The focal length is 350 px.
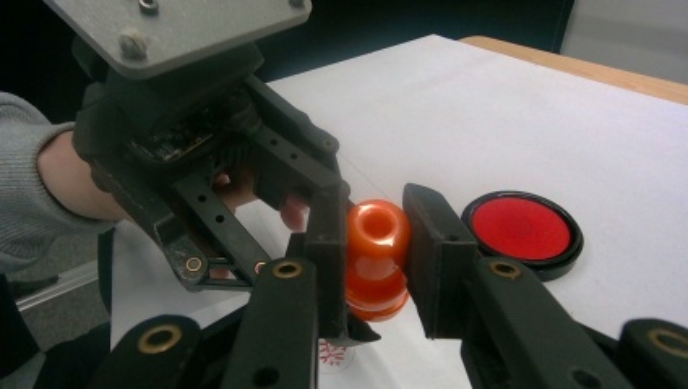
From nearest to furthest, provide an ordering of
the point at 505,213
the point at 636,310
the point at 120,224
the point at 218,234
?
1. the point at 218,234
2. the point at 636,310
3. the point at 505,213
4. the point at 120,224

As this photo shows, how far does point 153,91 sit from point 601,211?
0.882 feet

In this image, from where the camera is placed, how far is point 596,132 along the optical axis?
309 mm

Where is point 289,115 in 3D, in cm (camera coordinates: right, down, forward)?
(-2.3, -3.5, 15.4)

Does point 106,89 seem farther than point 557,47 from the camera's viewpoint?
No

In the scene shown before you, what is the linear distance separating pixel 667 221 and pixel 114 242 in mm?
386

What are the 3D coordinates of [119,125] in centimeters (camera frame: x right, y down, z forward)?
(-7.9, -2.5, 12.4)

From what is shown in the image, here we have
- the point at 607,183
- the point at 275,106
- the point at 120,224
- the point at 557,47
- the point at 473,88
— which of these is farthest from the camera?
the point at 557,47

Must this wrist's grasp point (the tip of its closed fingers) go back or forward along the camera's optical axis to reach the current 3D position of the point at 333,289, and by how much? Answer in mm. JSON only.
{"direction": "back", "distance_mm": 42}

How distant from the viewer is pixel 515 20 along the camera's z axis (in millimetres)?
1228

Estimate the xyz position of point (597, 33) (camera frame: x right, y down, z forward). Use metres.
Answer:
(1.039, -0.660, 1.420)

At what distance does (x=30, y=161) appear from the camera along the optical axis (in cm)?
17.5

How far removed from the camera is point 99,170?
0.404 ft

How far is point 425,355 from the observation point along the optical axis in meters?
0.175

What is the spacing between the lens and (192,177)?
0.129 meters

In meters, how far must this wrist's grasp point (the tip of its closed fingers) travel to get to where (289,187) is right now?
0.055

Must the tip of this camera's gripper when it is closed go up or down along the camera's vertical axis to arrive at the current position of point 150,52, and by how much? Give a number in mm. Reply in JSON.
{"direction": "up", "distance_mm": 44}

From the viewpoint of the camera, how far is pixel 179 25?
0.095 metres

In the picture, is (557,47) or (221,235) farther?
(557,47)

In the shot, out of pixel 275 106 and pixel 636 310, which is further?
pixel 636 310

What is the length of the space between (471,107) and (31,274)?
1.571 metres

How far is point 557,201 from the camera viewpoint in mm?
248

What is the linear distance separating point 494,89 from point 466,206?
22.3 cm

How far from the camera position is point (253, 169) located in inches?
6.40

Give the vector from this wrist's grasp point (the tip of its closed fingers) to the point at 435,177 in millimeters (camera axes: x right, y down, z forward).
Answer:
(67, -23, 175)

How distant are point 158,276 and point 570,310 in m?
0.251
